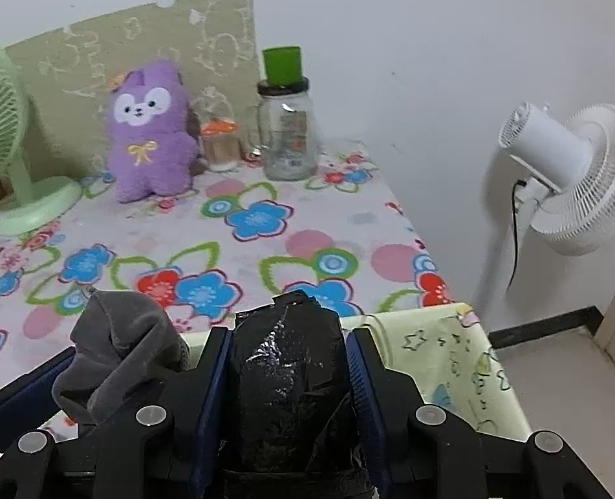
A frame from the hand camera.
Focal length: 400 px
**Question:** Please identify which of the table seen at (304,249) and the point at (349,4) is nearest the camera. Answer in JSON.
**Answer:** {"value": "table seen at (304,249)"}

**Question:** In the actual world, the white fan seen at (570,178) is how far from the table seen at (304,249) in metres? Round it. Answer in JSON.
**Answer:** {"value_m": 0.48}

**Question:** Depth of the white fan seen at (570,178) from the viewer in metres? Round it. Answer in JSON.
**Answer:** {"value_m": 0.56}

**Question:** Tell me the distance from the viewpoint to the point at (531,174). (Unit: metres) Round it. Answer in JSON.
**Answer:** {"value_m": 0.61}

